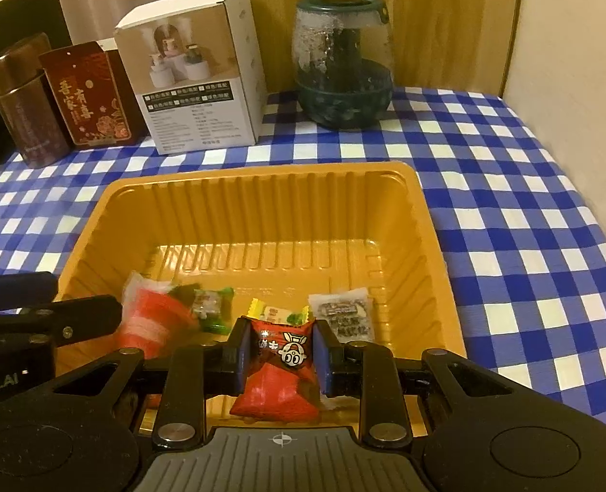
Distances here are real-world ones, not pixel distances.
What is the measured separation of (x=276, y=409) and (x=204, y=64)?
0.335 meters

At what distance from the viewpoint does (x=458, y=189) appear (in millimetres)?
355

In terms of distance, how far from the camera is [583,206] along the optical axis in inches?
12.71

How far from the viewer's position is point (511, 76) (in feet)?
1.521

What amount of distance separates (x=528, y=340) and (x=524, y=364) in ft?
0.072

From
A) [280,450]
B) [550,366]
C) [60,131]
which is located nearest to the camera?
[280,450]

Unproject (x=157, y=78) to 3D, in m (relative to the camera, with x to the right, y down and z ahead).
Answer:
(-0.161, -0.189, 0.351)

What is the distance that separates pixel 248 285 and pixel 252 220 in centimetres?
5.8

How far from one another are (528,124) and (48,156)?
2.385 ft

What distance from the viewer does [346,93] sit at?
380 millimetres

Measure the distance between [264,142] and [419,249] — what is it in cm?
26.6

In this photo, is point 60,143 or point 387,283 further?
point 60,143

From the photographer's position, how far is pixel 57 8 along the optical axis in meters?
0.592

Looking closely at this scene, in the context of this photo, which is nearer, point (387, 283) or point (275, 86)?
point (387, 283)

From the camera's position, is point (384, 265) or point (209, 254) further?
point (209, 254)

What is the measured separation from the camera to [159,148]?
0.429 metres

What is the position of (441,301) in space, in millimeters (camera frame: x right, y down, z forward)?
(81, 33, 199)

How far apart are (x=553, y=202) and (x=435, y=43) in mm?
285

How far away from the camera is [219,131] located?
40.9 centimetres

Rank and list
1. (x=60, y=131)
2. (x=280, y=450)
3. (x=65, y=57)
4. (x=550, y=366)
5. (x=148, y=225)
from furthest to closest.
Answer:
(x=60, y=131) > (x=65, y=57) > (x=148, y=225) > (x=550, y=366) > (x=280, y=450)

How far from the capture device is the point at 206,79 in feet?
1.161

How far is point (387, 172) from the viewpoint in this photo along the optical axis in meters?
0.280

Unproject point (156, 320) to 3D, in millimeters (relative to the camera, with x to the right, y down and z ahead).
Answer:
(-92, 48, 211)
